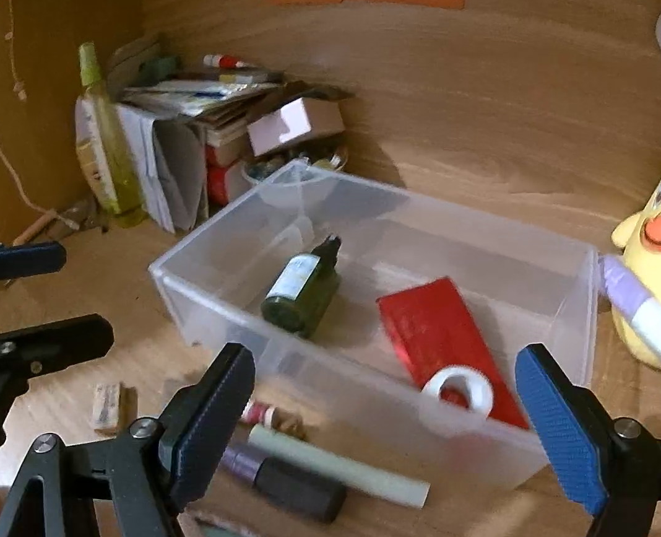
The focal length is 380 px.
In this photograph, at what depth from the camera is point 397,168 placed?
392 mm

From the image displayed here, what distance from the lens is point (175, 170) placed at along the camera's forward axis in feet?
1.163

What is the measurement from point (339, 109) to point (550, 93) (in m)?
0.218

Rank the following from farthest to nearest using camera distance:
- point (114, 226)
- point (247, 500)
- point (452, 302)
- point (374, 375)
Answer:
point (114, 226)
point (452, 302)
point (247, 500)
point (374, 375)

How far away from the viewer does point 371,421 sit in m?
0.199

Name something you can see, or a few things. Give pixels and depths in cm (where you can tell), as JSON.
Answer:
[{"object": "dark green bottle", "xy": [300, 292], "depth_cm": 25.4}, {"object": "clear plastic bin", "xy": [569, 310]}]

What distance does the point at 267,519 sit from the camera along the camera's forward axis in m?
0.180

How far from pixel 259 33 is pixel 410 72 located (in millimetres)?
189

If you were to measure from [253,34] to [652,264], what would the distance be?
1.481ft

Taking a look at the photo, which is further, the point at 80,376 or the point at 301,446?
the point at 80,376

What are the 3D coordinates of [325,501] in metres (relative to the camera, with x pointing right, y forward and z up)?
(-0.006, 0.166, -0.117)

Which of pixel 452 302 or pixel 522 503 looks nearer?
pixel 522 503

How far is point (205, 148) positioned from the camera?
371 millimetres

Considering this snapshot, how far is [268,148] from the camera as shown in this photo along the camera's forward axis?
0.362 m

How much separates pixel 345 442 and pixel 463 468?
73 mm

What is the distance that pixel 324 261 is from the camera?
0.276 m

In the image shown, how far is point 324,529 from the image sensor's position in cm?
17.5

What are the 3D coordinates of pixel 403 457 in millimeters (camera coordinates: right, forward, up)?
(40, 205, -113)
